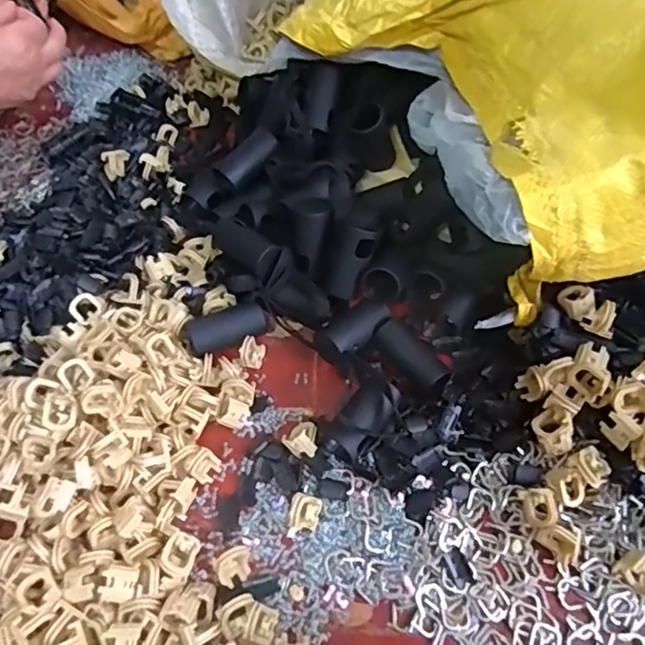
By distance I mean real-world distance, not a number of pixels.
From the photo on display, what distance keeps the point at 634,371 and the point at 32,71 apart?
571 mm

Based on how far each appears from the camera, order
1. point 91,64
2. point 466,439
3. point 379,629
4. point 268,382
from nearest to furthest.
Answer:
point 379,629
point 466,439
point 268,382
point 91,64

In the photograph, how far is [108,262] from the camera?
0.467 meters

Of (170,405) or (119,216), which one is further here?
(119,216)

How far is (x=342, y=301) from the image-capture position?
17.98 inches

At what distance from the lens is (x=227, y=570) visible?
0.370m

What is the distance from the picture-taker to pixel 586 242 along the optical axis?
365 mm

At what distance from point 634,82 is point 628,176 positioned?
0.063m

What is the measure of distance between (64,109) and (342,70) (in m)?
0.324

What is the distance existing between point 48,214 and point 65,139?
4.23 inches

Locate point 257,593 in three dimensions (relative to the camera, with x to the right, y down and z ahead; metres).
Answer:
(-0.042, 0.175, 0.364)

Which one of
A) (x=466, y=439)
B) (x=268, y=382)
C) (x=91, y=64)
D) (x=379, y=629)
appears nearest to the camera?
(x=379, y=629)

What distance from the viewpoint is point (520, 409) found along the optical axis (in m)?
0.409

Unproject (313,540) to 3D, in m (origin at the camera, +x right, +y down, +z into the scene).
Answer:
(-0.006, 0.147, 0.381)

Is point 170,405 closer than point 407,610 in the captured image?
No

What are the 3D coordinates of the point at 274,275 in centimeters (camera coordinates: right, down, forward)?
(-3.8, -3.8, 45.1)

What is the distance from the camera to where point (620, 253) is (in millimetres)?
370

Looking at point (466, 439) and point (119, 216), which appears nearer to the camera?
point (466, 439)

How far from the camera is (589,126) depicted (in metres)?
0.362

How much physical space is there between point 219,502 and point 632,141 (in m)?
0.359

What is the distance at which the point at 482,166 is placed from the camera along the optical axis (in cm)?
37.8

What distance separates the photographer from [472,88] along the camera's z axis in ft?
1.393

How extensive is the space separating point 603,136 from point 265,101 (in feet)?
0.988
